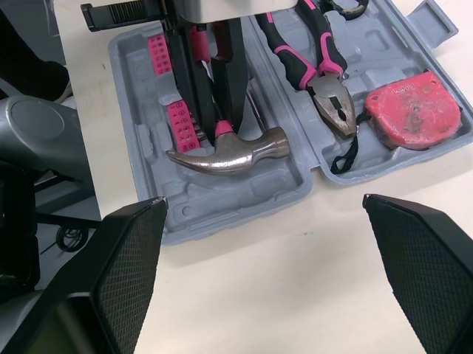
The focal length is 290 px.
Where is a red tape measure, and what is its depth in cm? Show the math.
Position in the image: (414, 110)
Endpoints: (374, 130), (452, 96)
Apparent size = √((452 − 374)² + (130 − 96)²) = 85 px
Real size ≈ 5.9 cm
Depth = focal length × real size / apparent size = 290 × 5.9 / 85 = 20.1 cm
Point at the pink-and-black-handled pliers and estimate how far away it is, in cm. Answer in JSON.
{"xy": [326, 66], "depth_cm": 22.8}
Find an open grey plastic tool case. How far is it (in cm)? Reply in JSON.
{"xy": [244, 200], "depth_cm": 21.0}
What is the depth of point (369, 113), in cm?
21.9
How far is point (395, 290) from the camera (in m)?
0.084
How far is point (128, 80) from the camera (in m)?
0.252
